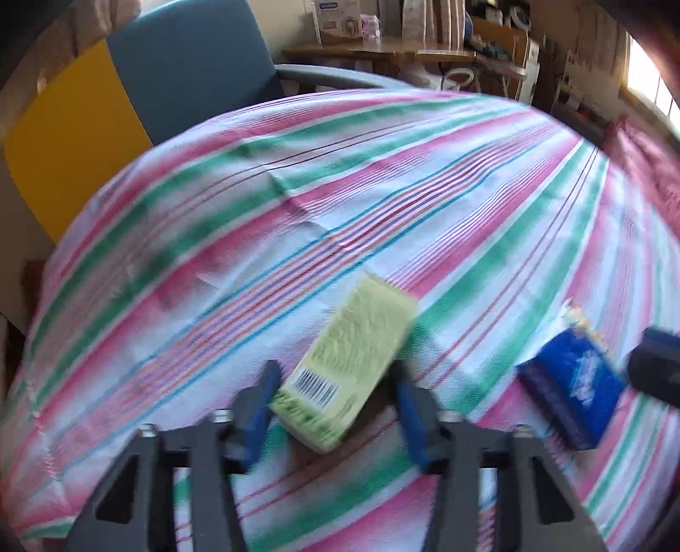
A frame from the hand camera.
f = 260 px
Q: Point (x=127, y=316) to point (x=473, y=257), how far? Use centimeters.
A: 22.6 cm
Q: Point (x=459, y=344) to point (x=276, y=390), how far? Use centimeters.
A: 8.9 cm
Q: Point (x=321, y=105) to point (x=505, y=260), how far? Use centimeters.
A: 19.8 cm
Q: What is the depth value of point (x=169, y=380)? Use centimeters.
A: 12.1 cm
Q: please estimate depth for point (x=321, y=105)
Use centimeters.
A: 19.0 cm
